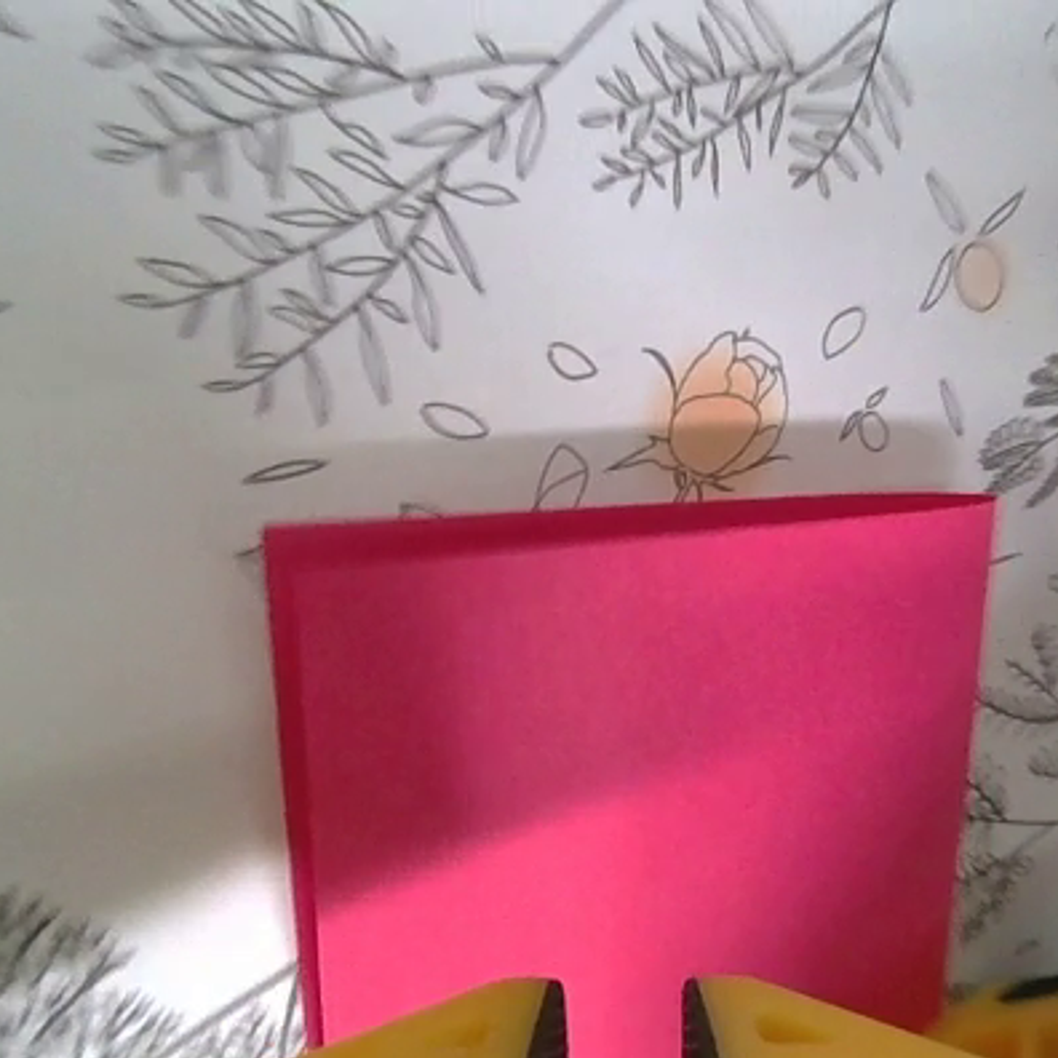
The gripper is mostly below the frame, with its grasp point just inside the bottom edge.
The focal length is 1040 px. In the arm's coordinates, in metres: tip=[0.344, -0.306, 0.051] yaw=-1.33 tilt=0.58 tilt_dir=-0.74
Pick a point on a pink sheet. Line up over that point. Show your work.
Pink sheet: at (621, 746)
Spot straight below the gripper: (508, 920)
Error right in the image ≈ 0.014 m
Error up in the image ≈ 0.019 m
Image right, in the arm's axes = (cos(yaw), sin(yaw)) = (cos(-1.33), sin(-1.33)) = (0.238, -0.971)
Image up, in the arm's axes = (-sin(yaw), cos(yaw)) = (0.971, 0.238)
Move = error right × image right + error up × image up = 0.014 × (0.238, -0.971) + 0.019 × (0.971, 0.238) = (0.022, -0.009) m
Target = tip + move = (0.344, -0.306) + (0.022, -0.009) = (0.366, -0.315) m
Length of the move = √(0.022² + (-0.009)²) = 0.024 m
Already lined up (within 0.02 m)? 0.024 ≥ 0.02, so no
